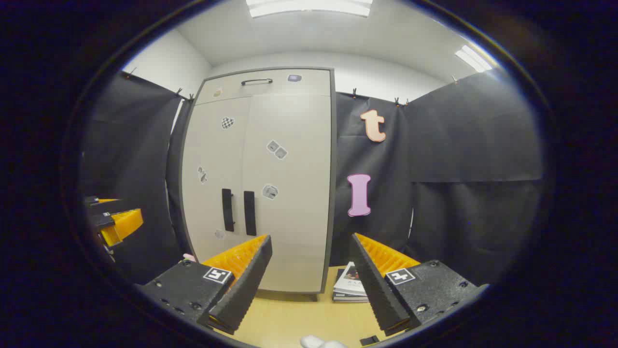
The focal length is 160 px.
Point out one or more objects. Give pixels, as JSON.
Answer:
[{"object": "black cloth wall", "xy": [458, 169]}]

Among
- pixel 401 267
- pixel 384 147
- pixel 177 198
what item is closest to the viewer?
pixel 401 267

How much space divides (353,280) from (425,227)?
2.361ft

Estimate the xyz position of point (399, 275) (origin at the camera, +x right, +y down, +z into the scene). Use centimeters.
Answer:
(5.2, 6.5, 6.2)

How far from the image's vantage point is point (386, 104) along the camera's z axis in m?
0.992

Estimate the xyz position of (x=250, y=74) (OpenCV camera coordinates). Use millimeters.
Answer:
(-228, -449, 432)

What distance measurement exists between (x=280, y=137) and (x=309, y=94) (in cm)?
19.2

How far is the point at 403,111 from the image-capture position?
1.003 metres

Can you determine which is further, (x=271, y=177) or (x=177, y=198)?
(x=177, y=198)

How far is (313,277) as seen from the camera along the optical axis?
439 millimetres

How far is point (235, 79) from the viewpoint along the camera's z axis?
0.427 metres

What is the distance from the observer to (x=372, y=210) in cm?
93.5

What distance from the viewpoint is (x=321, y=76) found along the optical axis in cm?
44.8

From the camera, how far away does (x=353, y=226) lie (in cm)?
92.3

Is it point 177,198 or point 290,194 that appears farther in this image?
point 177,198

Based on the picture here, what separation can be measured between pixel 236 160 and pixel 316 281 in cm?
53.6

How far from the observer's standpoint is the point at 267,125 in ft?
1.421

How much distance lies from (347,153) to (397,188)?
45.4cm
